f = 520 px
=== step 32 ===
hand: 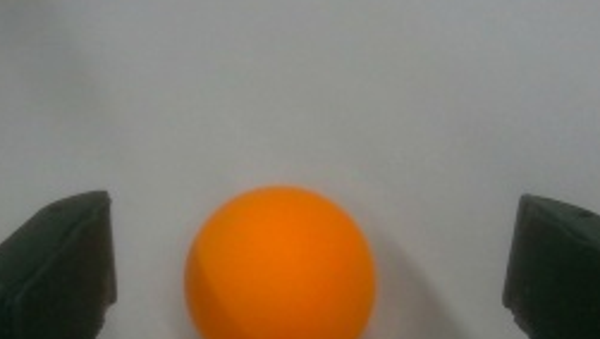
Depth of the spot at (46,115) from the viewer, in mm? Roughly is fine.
~166 mm
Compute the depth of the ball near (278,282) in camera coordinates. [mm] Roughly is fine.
~95 mm
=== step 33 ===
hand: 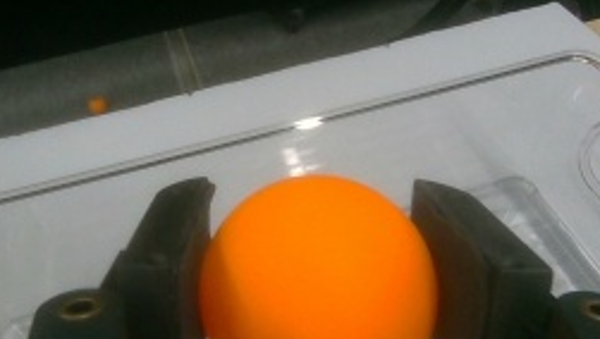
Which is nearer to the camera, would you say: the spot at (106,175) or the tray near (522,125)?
the spot at (106,175)
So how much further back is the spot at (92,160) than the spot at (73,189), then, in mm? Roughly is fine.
~99 mm
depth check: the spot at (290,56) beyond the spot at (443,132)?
yes
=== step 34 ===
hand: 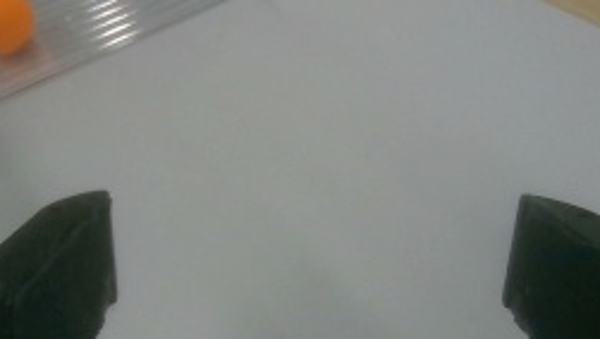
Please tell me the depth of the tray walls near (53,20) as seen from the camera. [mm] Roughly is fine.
~313 mm
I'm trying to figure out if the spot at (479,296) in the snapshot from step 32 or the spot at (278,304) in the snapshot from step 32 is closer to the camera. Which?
the spot at (278,304) in the snapshot from step 32
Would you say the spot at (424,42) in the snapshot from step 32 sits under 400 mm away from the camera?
yes
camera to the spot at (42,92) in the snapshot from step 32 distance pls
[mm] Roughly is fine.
~172 mm
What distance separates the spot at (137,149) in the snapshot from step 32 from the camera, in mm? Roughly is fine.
~157 mm
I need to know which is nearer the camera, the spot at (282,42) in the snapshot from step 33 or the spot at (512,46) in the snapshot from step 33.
the spot at (512,46) in the snapshot from step 33
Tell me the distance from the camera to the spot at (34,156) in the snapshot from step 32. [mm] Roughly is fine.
~157 mm
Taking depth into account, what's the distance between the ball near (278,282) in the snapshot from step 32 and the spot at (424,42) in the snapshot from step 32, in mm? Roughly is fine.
~117 mm
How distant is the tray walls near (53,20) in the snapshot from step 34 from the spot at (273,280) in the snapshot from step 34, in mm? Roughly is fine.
~226 mm
